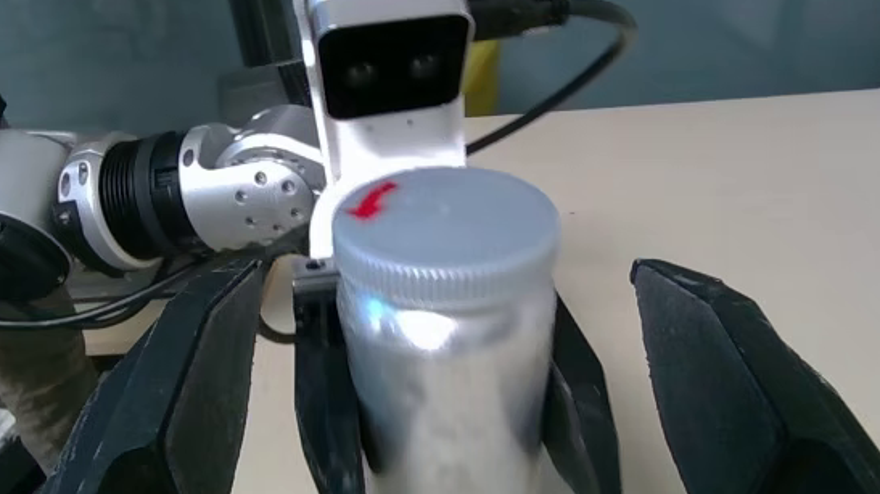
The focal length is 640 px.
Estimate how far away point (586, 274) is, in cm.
43.6
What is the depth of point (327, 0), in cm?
17.0
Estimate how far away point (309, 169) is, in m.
0.279
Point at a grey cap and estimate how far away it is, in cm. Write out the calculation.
Location: (427, 237)
Endpoints: (333, 237), (559, 237)
Span in pixels = 559 − 333 = 226 px
True span ≈ 4.6 cm
Depth = focal length × true span ÷ span in pixels = 640 × 4.6 ÷ 226 = 13.0 cm
